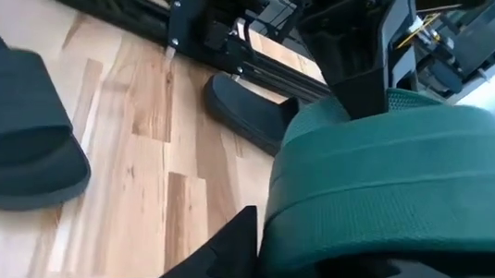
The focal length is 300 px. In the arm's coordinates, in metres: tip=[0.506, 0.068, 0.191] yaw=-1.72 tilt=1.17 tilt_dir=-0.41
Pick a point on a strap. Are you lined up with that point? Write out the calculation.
Strap: pixel (403, 186)
Going straight down, the gripper lands at: (290, 217)
Error right in the picture ≈ 0.005 m
Error up in the picture ≈ -0.011 m (measured parallel to the ground, though from here the point appears above the landing spot)
Picture right, in the arm's axes = (cos(yaw), sin(yaw)) = (cos(-1.72), sin(-1.72)) = (-0.149, -0.989)
Picture up, in the arm's axes = (-sin(yaw), cos(yaw)) = (0.989, -0.149)
Move = error right * picture right + error up * picture up = 0.005 * (-0.149, -0.989) + (-0.011) * (0.989, -0.149) = (-0.012, -0.003) m
New position = tip + move = (0.506, 0.068) + (-0.012, -0.003) = (0.494, 0.065) m
Length of the move = sqrt((-0.012)^2 + (-0.003)^2) = 0.012 m
Lined up (within 0.02 m)? 0.012 < 0.02, so yes
